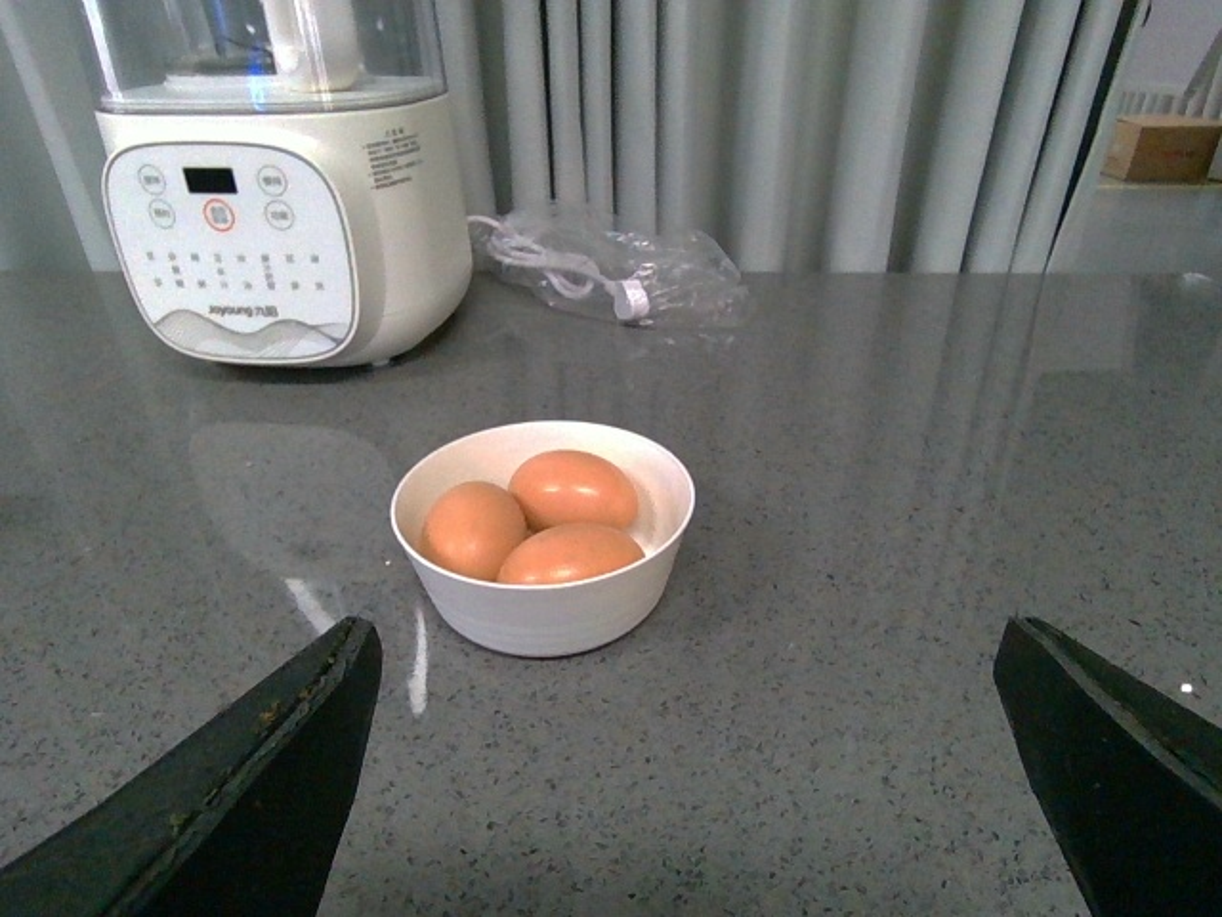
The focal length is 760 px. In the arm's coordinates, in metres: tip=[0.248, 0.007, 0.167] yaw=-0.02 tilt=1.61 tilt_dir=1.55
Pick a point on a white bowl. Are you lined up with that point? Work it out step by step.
White bowl: pixel (566, 619)
Where the gripper would land if lowered vertically: below the image
Gap right in the image ≈ -0.027 m
Gap up in the image ≈ 0.130 m
Image right, in the arm's axes = (cos(yaw), sin(yaw)) = (cos(-0.02), sin(-0.02)) = (1.000, -0.020)
Image up, in the arm's axes = (-sin(yaw), cos(yaw)) = (0.020, 1.000)
Move = gap right * image right + gap up * image up = -0.027 * (1.000, -0.020) + 0.130 * (0.020, 1.000) = (-0.024, 0.131) m
Goal = tip + move = (0.248, 0.007) + (-0.024, 0.131) = (0.224, 0.138) m
Distance to move = sqrt((-0.024)^2 + 0.131^2) = 0.133 m
Lined up (within 0.02 m)? 0.133 >= 0.02, so no
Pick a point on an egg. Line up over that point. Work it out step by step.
Egg: pixel (569, 553)
Where the gripper would land if lowered vertically: below the image
Gap right in the image ≈ -0.026 m
Gap up in the image ≈ 0.147 m
Image right, in the arm's axes = (cos(yaw), sin(yaw)) = (cos(-0.02), sin(-0.02)) = (1.000, -0.020)
Image up, in the arm's axes = (-sin(yaw), cos(yaw)) = (0.020, 1.000)
Move = gap right * image right + gap up * image up = -0.026 * (1.000, -0.020) + 0.147 * (0.020, 1.000) = (-0.023, 0.148) m
Goal = tip + move = (0.248, 0.007) + (-0.023, 0.148) = (0.225, 0.155) m
Distance to move = sqrt((-0.023)^2 + 0.148^2) = 0.150 m
Already lined up (within 0.02 m)? 0.150 >= 0.02, so no
